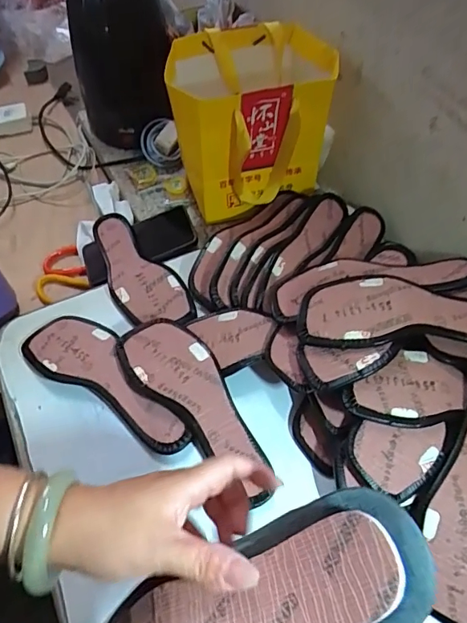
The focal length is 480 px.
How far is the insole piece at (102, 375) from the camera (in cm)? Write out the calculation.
Edges: (30, 335), (189, 443)
Actual size ≈ 21.1 cm
Size in the image = √((189 − 30)² + (443 − 335)²) = 192 px
Distance from the camera = focal length × actual size ÷ size in the image = 480 × 21.1 ÷ 192 = 52.8 cm
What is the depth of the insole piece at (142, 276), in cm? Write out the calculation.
Edges: (96, 220), (187, 321)
Actual size ≈ 17.8 cm
Size in the image = √((187 − 96)² + (321 − 220)²) = 136 px
Distance from the camera = focal length × actual size ÷ size in the image = 480 × 17.8 ÷ 136 = 62.8 cm
